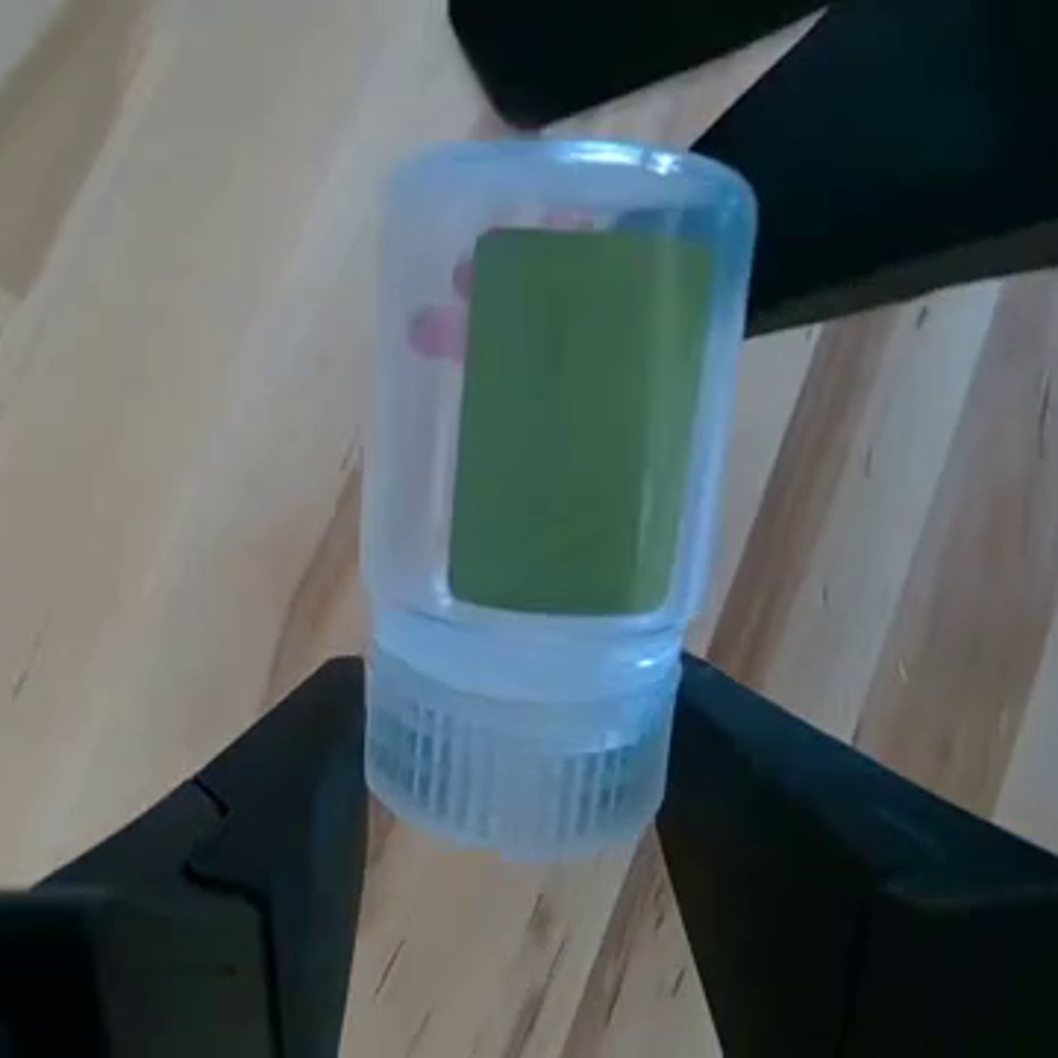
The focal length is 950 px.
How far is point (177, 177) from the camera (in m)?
0.223
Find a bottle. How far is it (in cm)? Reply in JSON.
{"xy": [565, 245], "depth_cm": 7.9}
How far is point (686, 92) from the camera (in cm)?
24.4
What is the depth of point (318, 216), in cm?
22.8
